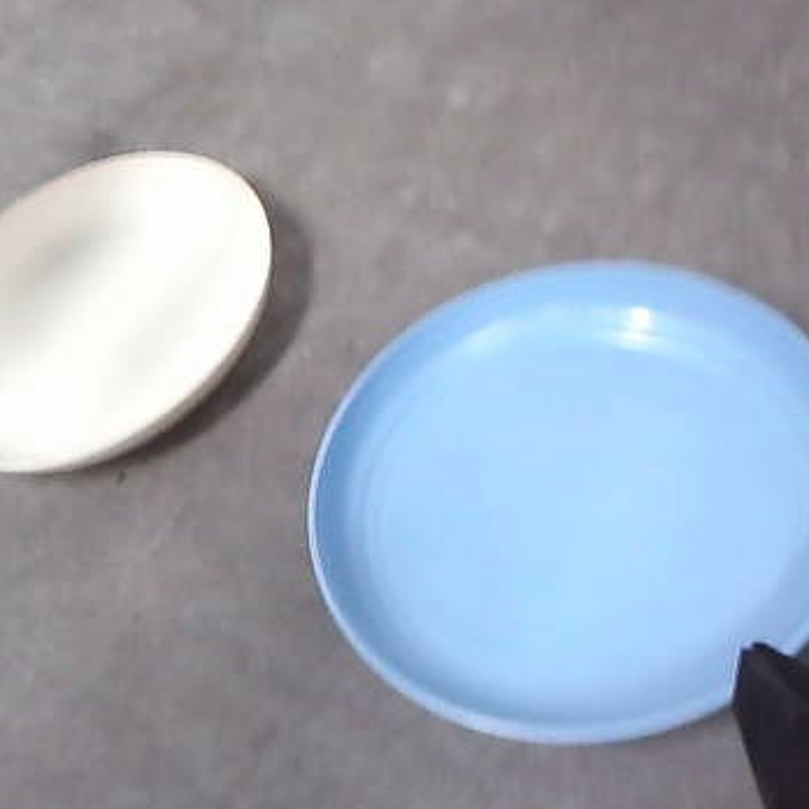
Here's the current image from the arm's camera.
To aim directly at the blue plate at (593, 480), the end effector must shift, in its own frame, down.
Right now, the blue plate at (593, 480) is 291 millimeters from the gripper tips.
